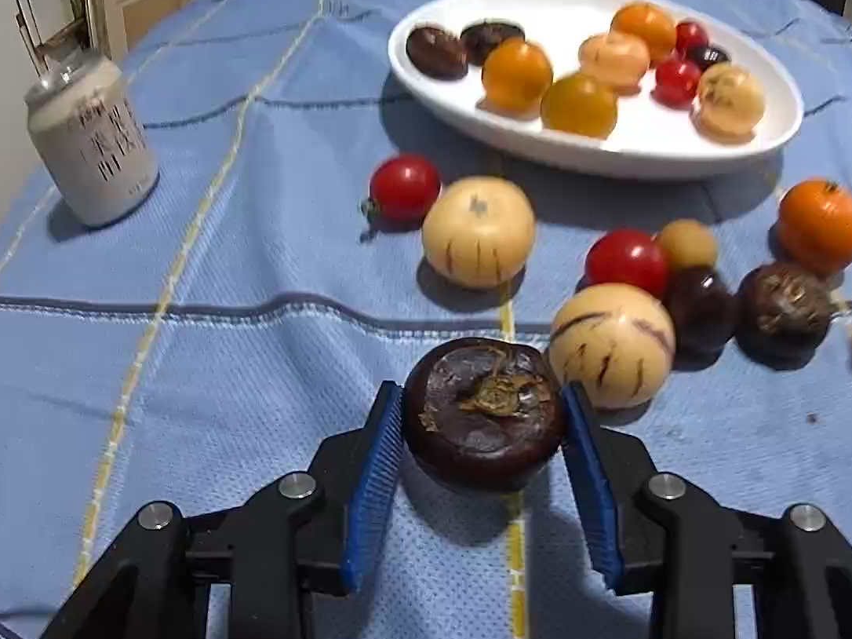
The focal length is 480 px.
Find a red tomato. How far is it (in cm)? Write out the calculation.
Pixel: (624, 257)
Edges: (588, 251), (668, 268)
Size in pixels = √((668 − 588)² + (268 − 251)²) = 82 px
True size ≈ 3.0 cm
Distance from the camera = focal length × true size ÷ size in pixels = 480 × 3.0 ÷ 82 = 17.6 cm
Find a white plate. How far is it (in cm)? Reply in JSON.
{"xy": [528, 5], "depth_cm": 33.6}
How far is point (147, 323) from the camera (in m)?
0.174
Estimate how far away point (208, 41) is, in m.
0.378
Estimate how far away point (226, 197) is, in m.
0.225
